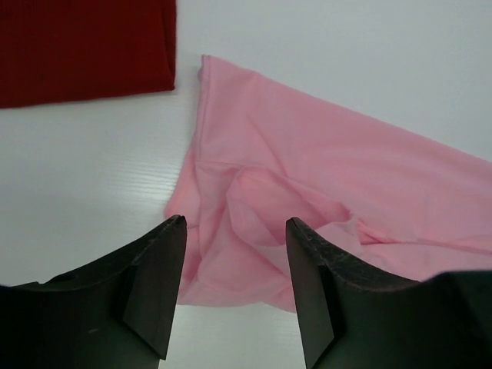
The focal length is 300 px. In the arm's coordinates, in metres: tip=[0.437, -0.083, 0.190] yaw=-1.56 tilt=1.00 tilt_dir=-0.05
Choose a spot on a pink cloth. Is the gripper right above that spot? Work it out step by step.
Pink cloth: pixel (397, 197)
Where the gripper would land: (227, 220)
Gap right in the picture ~ 0.185 m
Gap up in the picture ~ 0.023 m
Picture right, in the arm's axes = (cos(yaw), sin(yaw)) = (cos(-1.56), sin(-1.56)) = (0.011, -1.000)
Picture up, in the arm's axes = (-sin(yaw), cos(yaw)) = (1.000, 0.011)
Move = gap right * picture right + gap up * picture up = 0.185 * (0.011, -1.000) + 0.023 * (1.000, 0.011) = (0.025, -0.185) m
Goal = tip + move = (0.437, -0.083) + (0.025, -0.185) = (0.462, -0.268) m
Distance to move = sqrt(0.025**2 + (-0.185)**2) = 0.187 m
Lined up (within 0.02 m)? 0.187 >= 0.02, so no
